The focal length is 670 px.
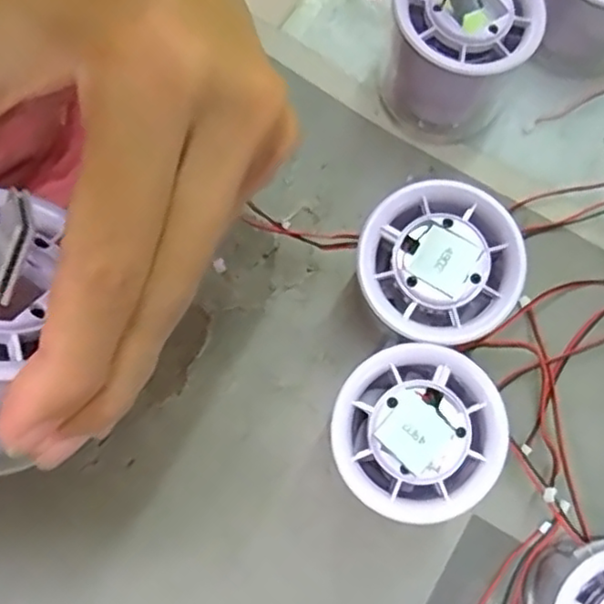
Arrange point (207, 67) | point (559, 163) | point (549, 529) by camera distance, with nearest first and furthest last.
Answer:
point (207, 67), point (549, 529), point (559, 163)

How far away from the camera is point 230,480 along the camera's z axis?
26.9 cm

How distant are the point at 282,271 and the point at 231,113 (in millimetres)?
140

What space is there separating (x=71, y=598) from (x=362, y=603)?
4.34 inches

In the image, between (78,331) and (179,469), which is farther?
(179,469)

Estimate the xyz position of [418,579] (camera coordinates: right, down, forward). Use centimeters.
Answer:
(4.6, 10.9, 25.8)

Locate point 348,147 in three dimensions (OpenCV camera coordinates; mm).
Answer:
(21, -69, 300)

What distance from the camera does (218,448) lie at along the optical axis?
27.1 centimetres

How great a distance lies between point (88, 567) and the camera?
0.851ft

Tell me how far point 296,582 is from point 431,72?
0.203 meters

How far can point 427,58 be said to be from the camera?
24.8 cm

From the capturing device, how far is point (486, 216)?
9.25 inches

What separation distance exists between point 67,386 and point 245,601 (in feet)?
0.504

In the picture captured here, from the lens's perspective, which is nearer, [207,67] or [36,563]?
[207,67]

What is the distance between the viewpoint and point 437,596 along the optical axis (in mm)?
257

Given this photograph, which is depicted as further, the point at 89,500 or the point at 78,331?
the point at 89,500

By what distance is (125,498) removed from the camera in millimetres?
267

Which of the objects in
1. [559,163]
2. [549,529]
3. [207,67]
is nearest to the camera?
[207,67]

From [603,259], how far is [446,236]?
0.095 meters

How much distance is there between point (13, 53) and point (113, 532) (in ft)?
0.588

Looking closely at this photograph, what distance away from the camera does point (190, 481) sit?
0.268 metres

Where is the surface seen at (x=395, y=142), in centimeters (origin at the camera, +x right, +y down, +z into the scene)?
(4.2, -7.1, 29.9)

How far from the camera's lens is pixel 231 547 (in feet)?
0.863
